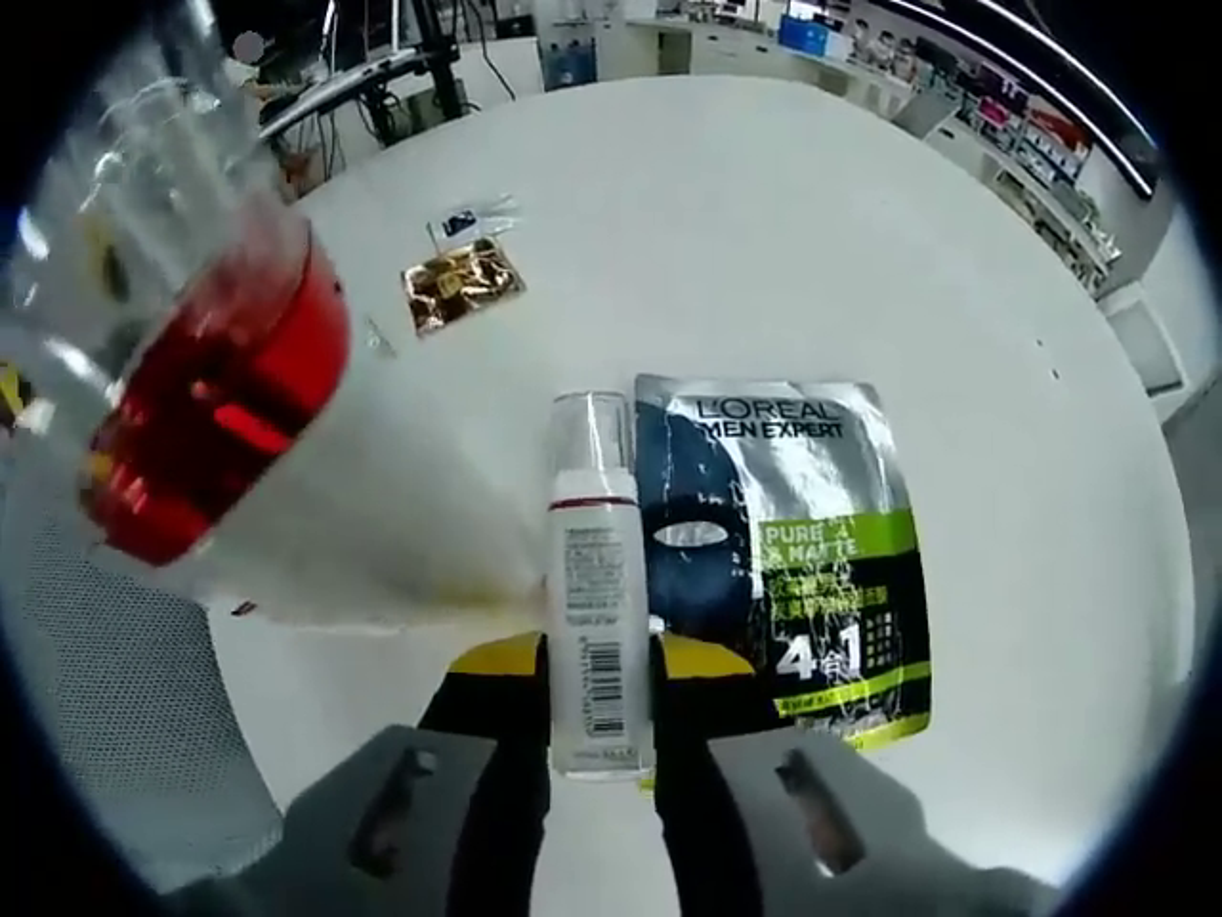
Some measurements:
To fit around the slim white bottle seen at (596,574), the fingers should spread 26 mm.
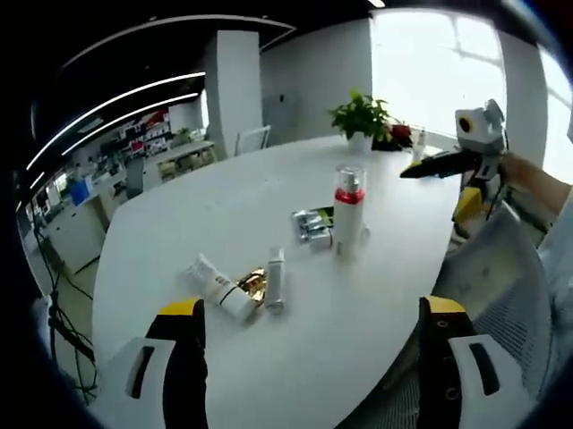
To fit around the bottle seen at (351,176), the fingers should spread 43 mm.
